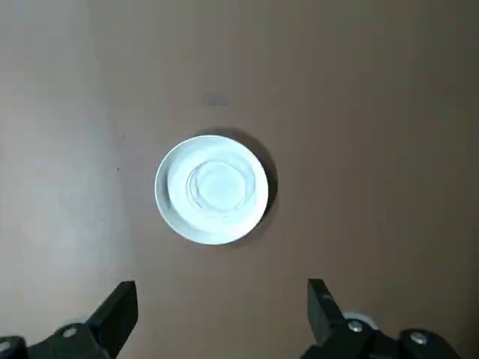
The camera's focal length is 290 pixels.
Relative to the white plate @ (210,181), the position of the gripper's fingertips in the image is lower.
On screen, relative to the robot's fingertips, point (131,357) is lower.
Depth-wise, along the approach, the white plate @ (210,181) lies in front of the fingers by 33.1 cm.
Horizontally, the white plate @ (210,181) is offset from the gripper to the left.
